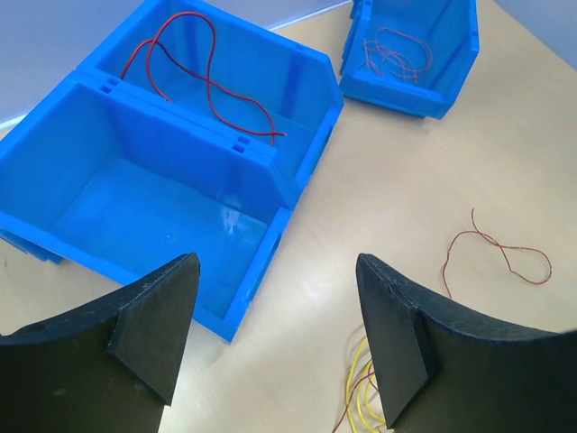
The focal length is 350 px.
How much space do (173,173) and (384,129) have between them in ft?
0.96

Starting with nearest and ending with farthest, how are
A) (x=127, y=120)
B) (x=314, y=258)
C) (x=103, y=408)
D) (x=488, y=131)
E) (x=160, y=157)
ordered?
(x=103, y=408), (x=127, y=120), (x=160, y=157), (x=314, y=258), (x=488, y=131)

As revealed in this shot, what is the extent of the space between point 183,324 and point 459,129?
51.4 centimetres

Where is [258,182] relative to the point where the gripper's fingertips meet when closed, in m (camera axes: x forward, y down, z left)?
(0.192, -0.054, 0.026)

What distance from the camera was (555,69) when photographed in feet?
2.01

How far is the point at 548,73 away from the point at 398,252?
1.534 ft

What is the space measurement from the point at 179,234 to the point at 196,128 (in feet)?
0.41

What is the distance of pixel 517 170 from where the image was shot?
50.3 centimetres

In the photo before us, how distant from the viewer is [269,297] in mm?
379

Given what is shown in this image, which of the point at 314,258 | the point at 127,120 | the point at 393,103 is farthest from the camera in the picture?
the point at 393,103

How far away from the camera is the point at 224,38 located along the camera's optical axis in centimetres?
40.0

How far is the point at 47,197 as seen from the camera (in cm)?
34.0

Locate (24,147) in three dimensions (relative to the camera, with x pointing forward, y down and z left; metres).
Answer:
(0.293, -0.062, 0.224)

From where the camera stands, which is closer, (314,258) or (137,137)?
(137,137)

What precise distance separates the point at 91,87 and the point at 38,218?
137 millimetres

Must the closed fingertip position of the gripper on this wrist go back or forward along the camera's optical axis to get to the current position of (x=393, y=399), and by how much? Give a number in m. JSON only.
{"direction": "back", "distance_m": 0.048}

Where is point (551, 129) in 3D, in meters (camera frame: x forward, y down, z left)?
(0.548, -0.145, -0.409)

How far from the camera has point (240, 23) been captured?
0.38 meters

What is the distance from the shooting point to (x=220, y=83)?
1.522ft

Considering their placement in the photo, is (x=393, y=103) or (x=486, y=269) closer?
(x=486, y=269)

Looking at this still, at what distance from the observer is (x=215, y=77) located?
17.92 inches

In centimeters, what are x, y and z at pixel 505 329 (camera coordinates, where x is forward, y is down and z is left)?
(6.8, 2.1, -4.2)

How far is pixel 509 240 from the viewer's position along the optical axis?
1.488ft

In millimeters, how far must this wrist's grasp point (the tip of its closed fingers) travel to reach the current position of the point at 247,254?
245

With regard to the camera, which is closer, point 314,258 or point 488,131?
point 314,258

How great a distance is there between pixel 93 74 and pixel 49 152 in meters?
0.08

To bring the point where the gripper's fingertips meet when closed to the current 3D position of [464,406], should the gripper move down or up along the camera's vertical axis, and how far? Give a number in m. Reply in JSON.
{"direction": "down", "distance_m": 0.018}
